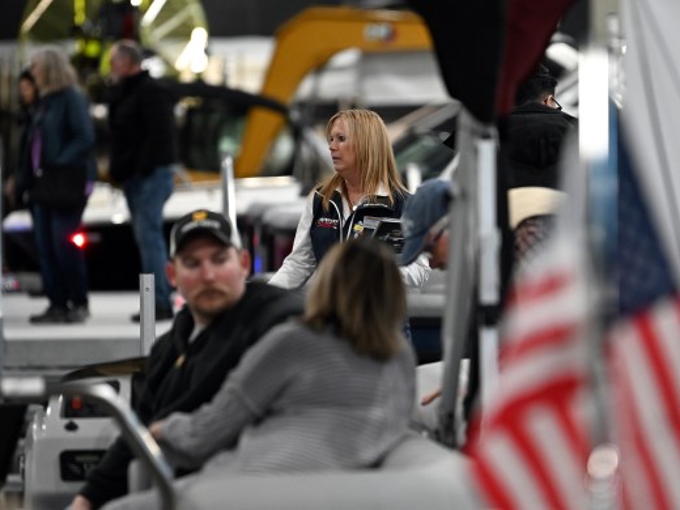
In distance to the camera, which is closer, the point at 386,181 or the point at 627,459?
the point at 627,459

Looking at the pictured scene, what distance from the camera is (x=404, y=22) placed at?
45.2 metres

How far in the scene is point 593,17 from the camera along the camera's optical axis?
10.0 m

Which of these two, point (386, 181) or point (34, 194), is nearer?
point (386, 181)

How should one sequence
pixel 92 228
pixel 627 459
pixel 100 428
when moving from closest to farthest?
pixel 627 459
pixel 100 428
pixel 92 228

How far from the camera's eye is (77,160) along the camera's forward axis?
946 inches

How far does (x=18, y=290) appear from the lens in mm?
32916

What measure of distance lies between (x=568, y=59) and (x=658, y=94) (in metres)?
18.2

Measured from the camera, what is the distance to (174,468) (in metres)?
11.0

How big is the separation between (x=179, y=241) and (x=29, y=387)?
71.2 inches

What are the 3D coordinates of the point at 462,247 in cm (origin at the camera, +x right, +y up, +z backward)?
(36, 2, -1094)

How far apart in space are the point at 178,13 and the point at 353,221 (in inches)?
1353

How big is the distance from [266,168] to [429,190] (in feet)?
112

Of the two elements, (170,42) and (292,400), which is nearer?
(292,400)

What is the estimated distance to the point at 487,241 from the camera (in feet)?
34.2

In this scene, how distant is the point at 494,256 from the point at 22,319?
1611 centimetres

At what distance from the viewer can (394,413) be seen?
10.4 metres

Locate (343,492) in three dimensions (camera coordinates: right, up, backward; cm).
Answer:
(1, -62, -966)

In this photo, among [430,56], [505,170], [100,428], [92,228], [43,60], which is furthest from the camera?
[430,56]

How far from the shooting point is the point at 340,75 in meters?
50.9

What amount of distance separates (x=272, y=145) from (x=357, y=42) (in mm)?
1619

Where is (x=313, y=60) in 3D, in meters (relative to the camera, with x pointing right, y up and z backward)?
(-0.32, 2.32, -44.45)

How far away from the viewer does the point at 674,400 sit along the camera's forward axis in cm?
962
